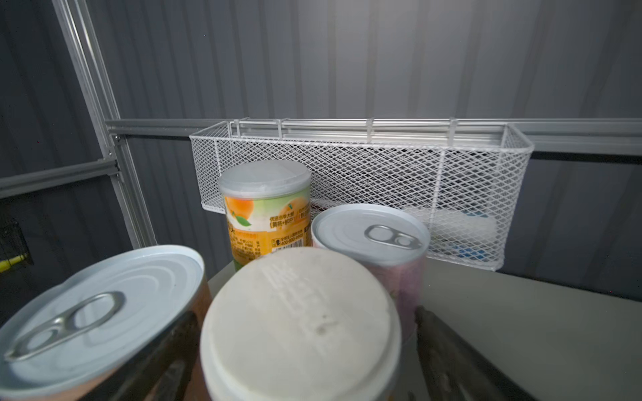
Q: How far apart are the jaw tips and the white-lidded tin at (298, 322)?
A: 2.7 cm
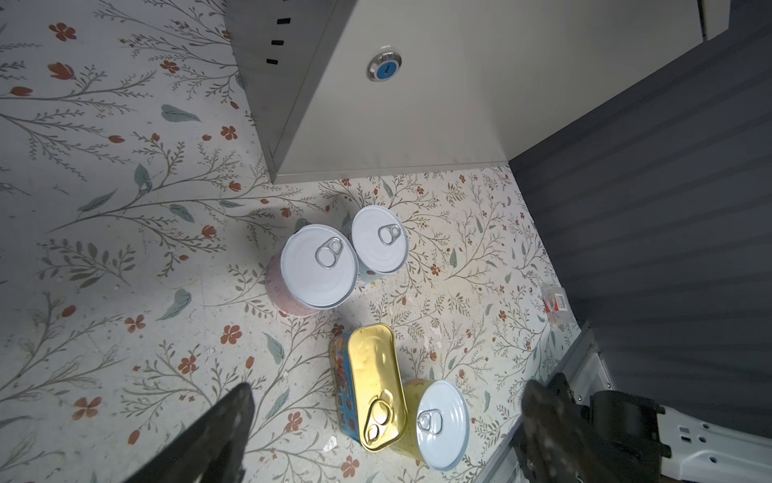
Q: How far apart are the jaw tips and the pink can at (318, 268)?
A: 16.9 cm
